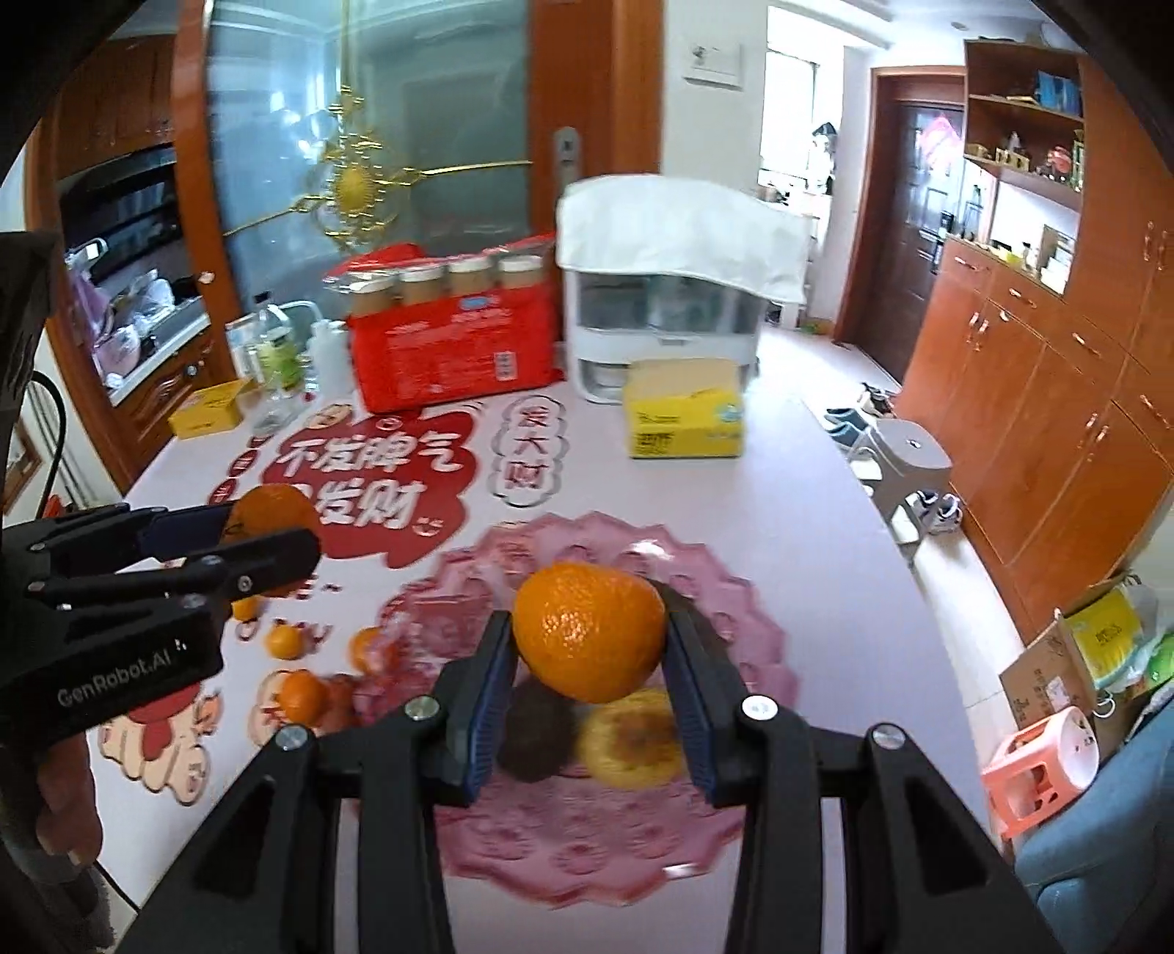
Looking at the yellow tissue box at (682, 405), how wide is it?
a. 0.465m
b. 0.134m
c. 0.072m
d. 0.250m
b.
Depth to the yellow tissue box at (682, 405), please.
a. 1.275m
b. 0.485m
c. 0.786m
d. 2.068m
b.
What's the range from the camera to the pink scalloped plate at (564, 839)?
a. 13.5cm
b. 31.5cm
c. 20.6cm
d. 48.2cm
c.
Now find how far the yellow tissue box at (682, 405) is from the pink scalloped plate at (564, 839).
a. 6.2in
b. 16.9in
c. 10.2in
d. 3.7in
b.
